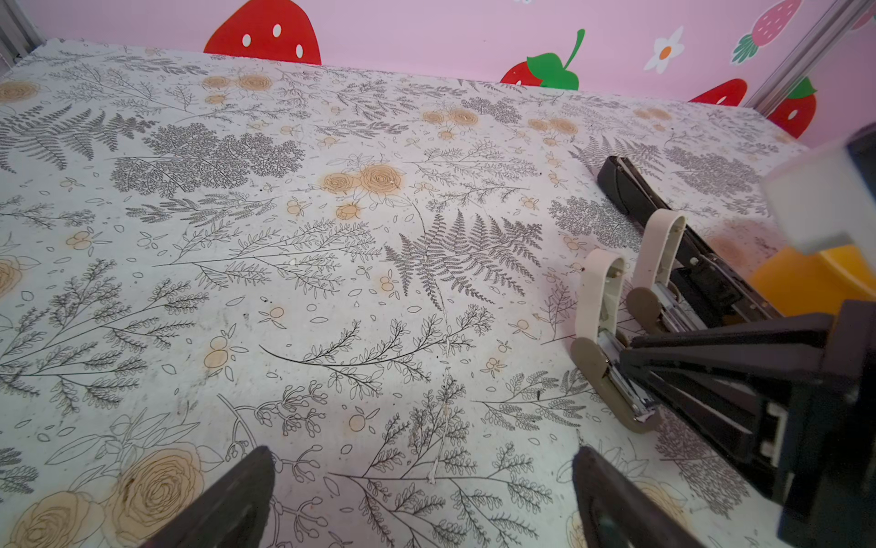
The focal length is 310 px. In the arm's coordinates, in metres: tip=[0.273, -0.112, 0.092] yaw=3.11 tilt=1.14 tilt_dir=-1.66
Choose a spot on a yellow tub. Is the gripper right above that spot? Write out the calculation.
Yellow tub: at (786, 272)
Where the gripper would land: (401, 498)
Error right in the picture ≈ 0.305 m
Error up in the picture ≈ 0.143 m
Picture right, in the arm's axes = (cos(yaw), sin(yaw)) = (cos(3.11), sin(3.11)) = (-1.000, 0.032)
Picture up, in the arm's axes = (-sin(yaw), cos(yaw)) = (-0.032, -1.000)
Move = error right × picture right + error up × picture up = 0.305 × (-1.000, 0.032) + 0.143 × (-0.032, -1.000) = (-0.310, -0.133) m
Target = tip + move = (0.273, -0.112) + (-0.310, -0.133) = (-0.037, -0.245) m
Distance to move = √((-0.310)² + (-0.133)²) = 0.337 m
Lined up (within 0.02 m)? 0.337 ≥ 0.02, so no
